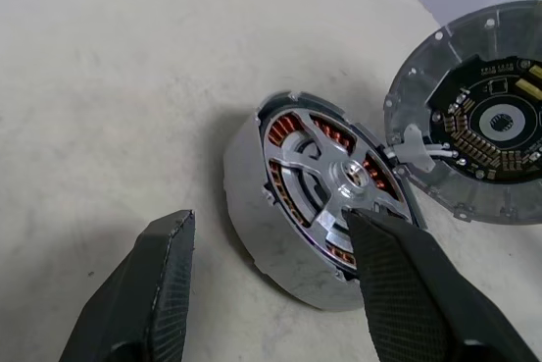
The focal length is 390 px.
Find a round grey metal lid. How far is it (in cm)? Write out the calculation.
Position in the image: (468, 86)
Endpoints: (463, 17), (463, 219)
Size in pixels = 219 - 17 = 202 px
True size ≈ 9.4 cm
Depth = focal length · true size / size in pixels = 390 · 9.4 / 202 = 18.1 cm
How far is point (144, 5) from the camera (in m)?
0.199
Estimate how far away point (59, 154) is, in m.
0.129
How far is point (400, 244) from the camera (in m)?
0.075
